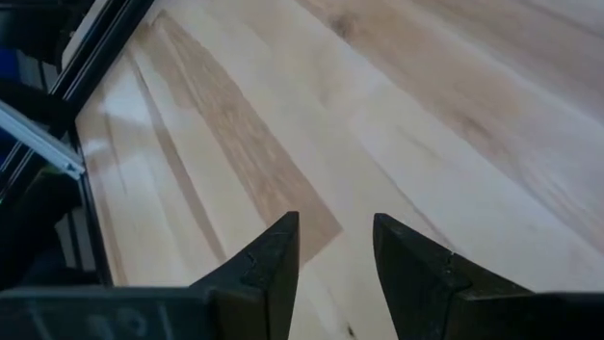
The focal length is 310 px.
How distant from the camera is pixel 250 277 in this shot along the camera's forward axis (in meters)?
0.062

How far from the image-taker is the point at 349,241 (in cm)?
19.3

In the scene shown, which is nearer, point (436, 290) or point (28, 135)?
point (436, 290)

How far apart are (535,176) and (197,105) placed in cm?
29.4

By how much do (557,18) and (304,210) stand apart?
18.2 centimetres

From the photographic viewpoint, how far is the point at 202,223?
273mm

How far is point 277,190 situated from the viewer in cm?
23.6

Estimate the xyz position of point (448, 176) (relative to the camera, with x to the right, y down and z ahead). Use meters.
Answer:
(0.082, 0.004, 0.171)

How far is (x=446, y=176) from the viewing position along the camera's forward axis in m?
0.172

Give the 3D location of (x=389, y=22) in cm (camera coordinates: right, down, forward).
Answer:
(6.3, -10.6, 22.1)

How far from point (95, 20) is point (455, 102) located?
1.639 feet

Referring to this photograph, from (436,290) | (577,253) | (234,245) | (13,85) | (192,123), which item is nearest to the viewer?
(436,290)

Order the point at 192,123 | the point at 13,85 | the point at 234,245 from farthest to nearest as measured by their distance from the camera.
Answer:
the point at 13,85 → the point at 192,123 → the point at 234,245

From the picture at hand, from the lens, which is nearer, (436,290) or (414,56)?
(436,290)

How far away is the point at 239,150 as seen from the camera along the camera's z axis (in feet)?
0.893

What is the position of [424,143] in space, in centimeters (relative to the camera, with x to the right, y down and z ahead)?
(7.3, -1.6, 18.4)

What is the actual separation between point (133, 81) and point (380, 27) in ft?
1.157

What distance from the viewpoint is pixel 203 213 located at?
276 mm

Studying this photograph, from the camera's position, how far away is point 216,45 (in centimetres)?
33.6

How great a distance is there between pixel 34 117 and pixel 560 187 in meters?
0.588

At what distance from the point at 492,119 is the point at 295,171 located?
0.130m

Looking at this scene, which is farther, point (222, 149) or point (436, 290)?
point (222, 149)

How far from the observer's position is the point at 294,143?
0.239 m
